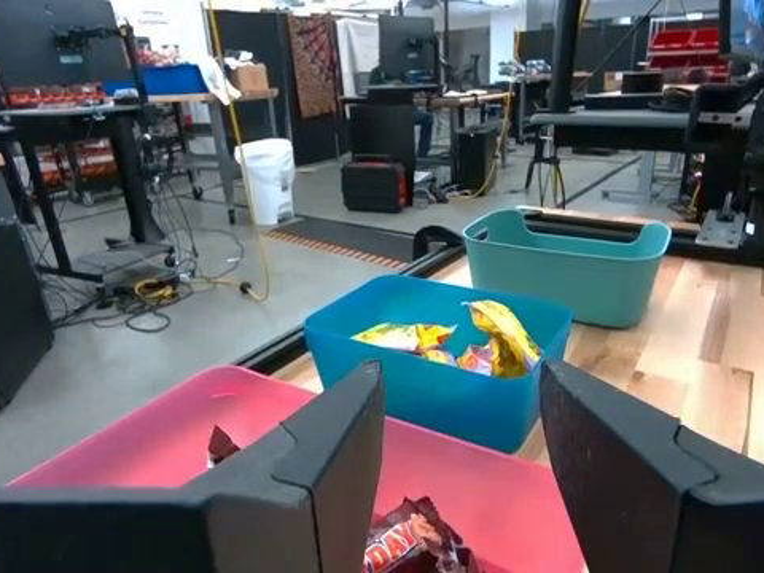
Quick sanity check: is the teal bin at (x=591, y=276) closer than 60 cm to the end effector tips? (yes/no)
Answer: yes
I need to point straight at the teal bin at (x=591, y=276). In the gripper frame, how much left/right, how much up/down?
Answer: 15.3 cm right, then 9.7 cm down
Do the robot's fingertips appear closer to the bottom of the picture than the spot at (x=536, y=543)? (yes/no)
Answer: no
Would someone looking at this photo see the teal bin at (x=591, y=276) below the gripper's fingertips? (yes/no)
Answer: no
